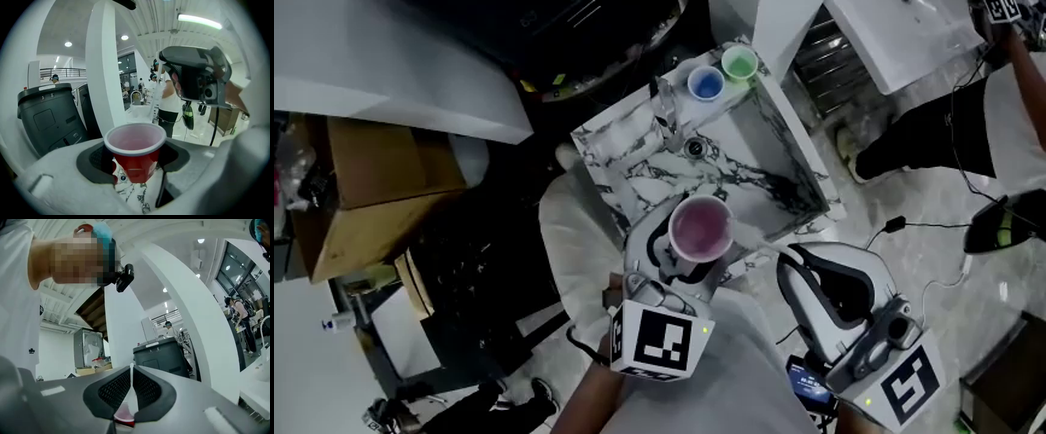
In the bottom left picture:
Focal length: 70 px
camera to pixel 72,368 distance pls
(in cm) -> That's 215.1 centimetres.
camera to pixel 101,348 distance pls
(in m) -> Its depth is about 1.664 metres.
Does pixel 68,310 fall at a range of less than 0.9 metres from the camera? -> no
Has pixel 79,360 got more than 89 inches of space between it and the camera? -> no
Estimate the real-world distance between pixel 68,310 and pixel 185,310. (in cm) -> Somewhere around 252.1 centimetres.
